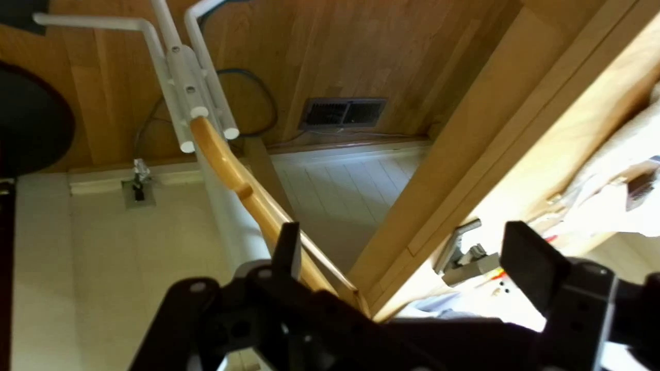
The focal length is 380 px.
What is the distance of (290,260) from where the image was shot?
126mm

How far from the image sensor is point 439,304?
2.573 feet

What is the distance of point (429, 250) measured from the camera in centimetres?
50.6

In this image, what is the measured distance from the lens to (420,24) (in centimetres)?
116.5

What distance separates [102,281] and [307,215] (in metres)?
0.577

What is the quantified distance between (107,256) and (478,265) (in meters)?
0.884

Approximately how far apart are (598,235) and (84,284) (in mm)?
1271

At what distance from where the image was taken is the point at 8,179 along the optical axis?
0.961 metres

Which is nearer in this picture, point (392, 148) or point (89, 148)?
point (89, 148)

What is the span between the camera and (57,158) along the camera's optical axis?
96.2cm

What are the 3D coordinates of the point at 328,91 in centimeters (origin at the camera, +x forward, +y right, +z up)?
(121.6, -1.3, 31.1)

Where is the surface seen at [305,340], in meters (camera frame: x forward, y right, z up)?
(0.092, -0.007, -0.037)

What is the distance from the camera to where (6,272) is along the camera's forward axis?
32.89 inches

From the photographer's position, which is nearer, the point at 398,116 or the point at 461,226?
the point at 461,226

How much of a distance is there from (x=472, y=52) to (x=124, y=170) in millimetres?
1215

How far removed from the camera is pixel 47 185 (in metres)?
0.991

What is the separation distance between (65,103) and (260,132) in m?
0.519

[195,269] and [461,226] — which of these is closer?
[461,226]

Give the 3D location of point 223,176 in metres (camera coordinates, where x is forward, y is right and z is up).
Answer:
(0.235, -0.068, 0.007)

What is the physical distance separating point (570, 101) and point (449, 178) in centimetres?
16.6

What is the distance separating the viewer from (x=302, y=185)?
1.292 m

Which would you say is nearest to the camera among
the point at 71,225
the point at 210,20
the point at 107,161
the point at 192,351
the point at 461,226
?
the point at 192,351

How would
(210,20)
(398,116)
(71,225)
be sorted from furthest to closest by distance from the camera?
1. (398,116)
2. (71,225)
3. (210,20)
